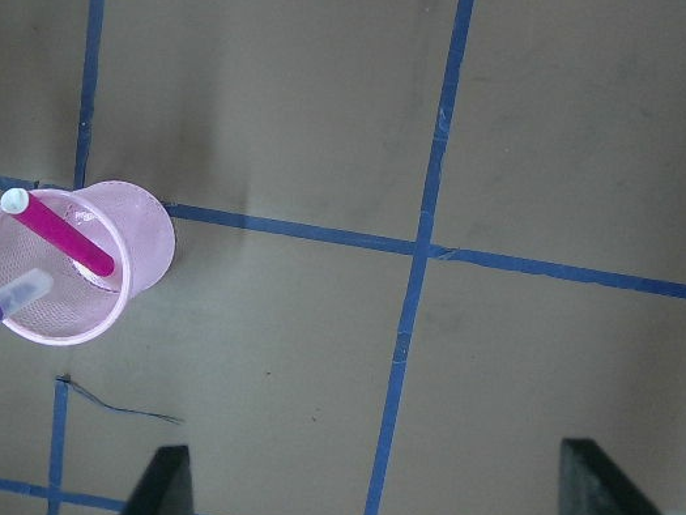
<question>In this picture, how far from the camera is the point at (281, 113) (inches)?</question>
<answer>16.2</answer>
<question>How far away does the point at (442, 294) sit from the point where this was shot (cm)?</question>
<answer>43.5</answer>
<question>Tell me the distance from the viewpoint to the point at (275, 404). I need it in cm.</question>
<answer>45.6</answer>
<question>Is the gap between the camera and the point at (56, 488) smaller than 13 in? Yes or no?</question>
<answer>No</answer>
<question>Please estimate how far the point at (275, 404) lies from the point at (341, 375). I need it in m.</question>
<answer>0.055</answer>
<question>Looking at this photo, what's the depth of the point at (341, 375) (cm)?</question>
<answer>45.0</answer>
